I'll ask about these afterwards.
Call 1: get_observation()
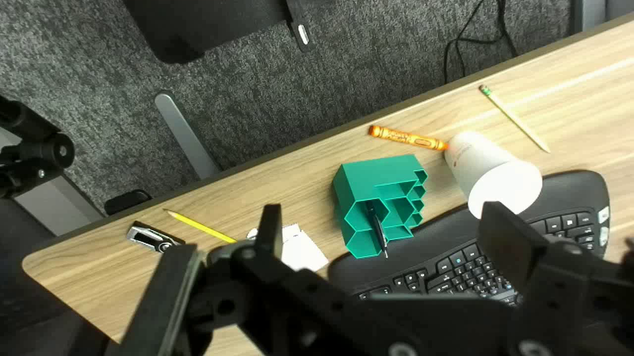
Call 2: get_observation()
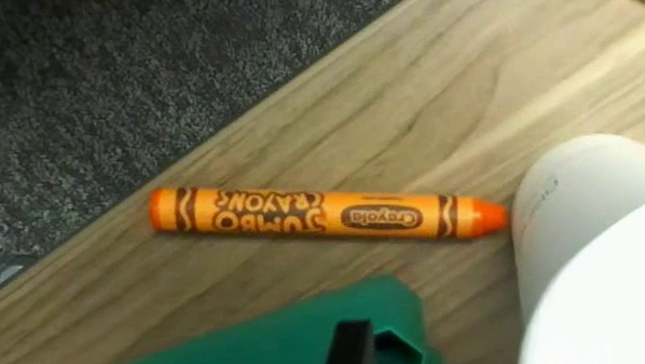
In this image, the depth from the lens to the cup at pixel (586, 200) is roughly 0.200 m.
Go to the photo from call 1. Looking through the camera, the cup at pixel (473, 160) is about 0.468 m away.
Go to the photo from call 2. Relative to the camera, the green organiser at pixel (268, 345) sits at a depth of 0.275 m.
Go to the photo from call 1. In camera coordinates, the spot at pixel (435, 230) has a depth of 0.622 m.
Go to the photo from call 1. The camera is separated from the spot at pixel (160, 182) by 1.395 m.
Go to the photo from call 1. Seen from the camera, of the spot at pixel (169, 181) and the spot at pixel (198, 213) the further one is the spot at pixel (169, 181).
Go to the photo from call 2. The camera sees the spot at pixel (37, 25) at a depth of 1.056 m.
